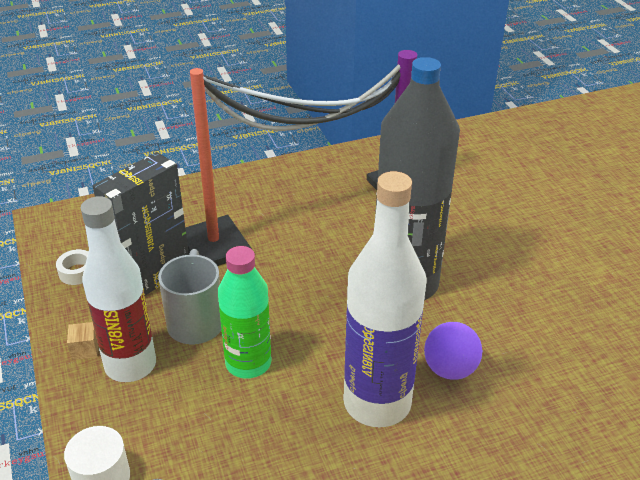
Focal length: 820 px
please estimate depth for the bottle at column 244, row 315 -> 87.2 cm.
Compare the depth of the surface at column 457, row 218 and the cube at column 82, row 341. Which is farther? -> The surface at column 457, row 218.
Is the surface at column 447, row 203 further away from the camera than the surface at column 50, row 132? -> No.
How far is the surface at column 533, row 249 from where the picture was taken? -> 111.3 cm.
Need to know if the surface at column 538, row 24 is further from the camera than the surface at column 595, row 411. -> Yes.
